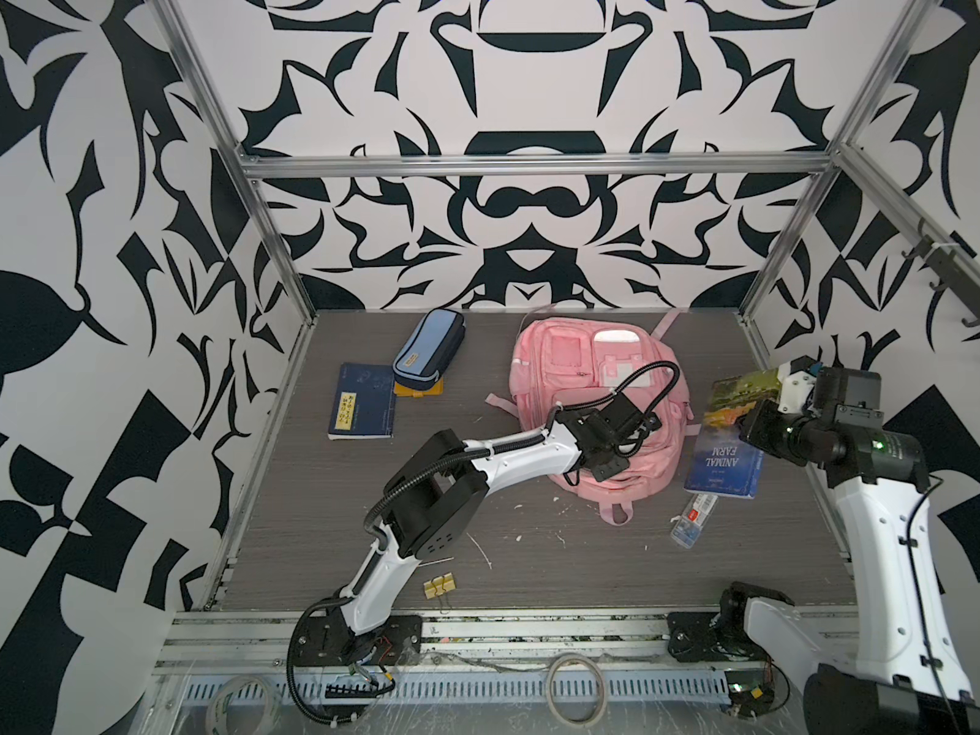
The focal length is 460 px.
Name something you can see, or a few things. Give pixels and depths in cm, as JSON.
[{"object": "small yellow wooden block", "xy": [434, 587], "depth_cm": 78.8}]
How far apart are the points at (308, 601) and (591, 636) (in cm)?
45.4
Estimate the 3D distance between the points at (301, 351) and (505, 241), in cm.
60.8
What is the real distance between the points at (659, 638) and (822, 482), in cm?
51.3
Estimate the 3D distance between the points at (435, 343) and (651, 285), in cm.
59.5
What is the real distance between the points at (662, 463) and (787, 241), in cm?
64.1
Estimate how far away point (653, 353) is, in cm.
109.1
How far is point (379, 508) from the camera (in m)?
0.453
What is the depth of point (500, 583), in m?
0.813
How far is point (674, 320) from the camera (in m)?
1.229
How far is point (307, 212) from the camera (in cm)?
105.5
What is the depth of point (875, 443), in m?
0.477
